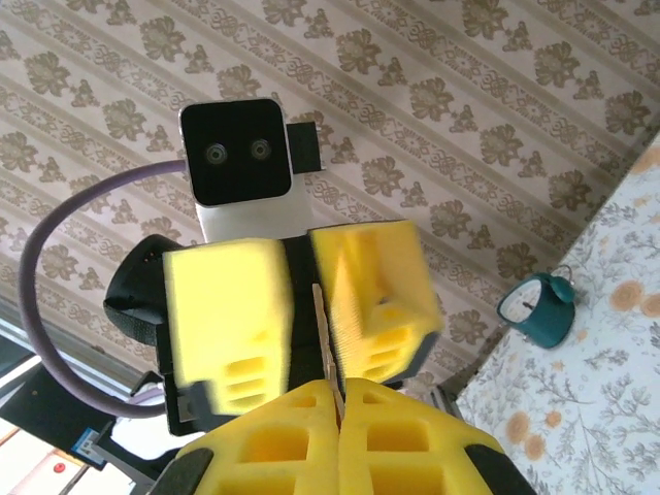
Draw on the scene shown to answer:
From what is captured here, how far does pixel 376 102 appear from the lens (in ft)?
2.096

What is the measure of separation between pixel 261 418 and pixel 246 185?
4.34 inches

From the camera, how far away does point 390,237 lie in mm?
104

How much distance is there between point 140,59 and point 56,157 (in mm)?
222

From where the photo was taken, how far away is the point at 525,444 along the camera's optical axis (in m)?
0.471

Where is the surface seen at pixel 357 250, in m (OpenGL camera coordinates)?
(0.006, -0.001, -0.096)

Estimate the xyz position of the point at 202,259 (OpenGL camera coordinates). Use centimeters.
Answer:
(-2.9, -0.3, -9.1)

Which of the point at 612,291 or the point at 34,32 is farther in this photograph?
the point at 34,32

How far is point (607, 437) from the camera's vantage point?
1.259 feet

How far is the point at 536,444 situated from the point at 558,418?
40 mm

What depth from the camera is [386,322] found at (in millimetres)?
96

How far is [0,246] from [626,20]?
1.092m

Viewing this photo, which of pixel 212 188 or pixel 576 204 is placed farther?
pixel 576 204

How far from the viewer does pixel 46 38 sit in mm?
640

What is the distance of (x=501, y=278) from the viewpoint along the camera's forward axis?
691 millimetres

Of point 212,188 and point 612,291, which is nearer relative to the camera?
point 212,188

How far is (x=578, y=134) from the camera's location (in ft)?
2.091

